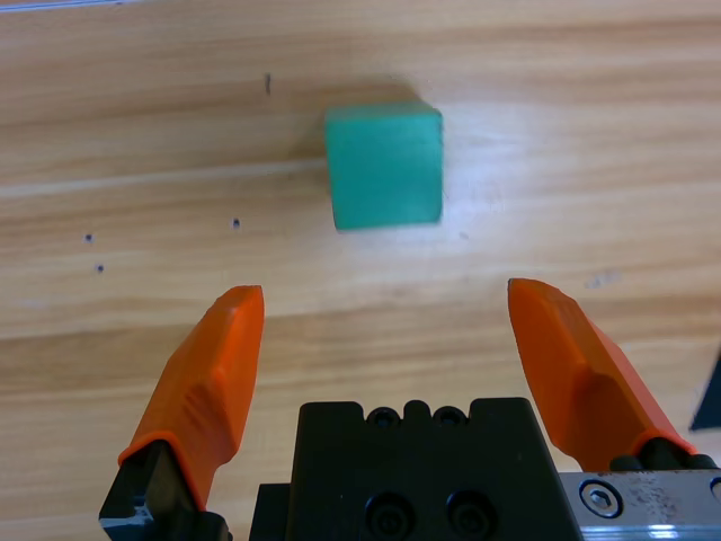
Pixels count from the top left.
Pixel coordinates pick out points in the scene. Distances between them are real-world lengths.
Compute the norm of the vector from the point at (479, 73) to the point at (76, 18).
6.2 inches
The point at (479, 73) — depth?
7.1 inches
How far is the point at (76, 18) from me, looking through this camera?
6.5 inches
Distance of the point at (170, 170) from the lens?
7.6 inches
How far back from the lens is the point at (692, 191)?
8.2 inches
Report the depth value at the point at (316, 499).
2.5 inches
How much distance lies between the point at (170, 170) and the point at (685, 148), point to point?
9.1 inches
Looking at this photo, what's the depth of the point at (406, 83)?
7.1 inches
